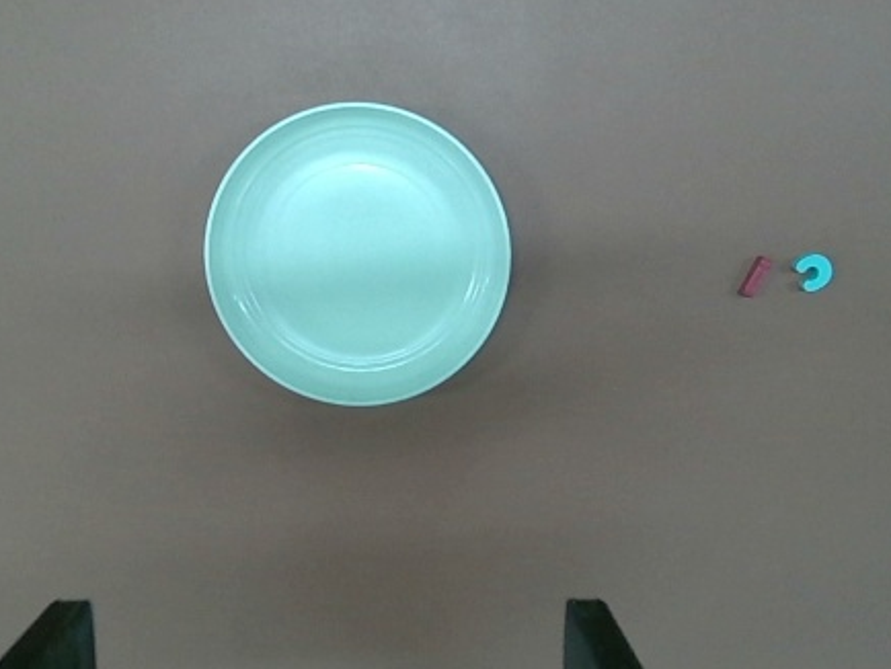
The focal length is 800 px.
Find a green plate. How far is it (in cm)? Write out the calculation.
Location: (360, 255)
Opposite edges: (249, 146), (464, 360)
Size in pixels = √((464 - 249)² + (360 - 146)²) = 303 px
Physical size ≈ 19.8 cm
Depth = focal length · physical size / size in pixels = 800 · 19.8 / 303 = 52.3 cm
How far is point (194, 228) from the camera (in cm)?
53.9
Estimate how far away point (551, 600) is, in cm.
59.0
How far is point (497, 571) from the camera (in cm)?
58.6
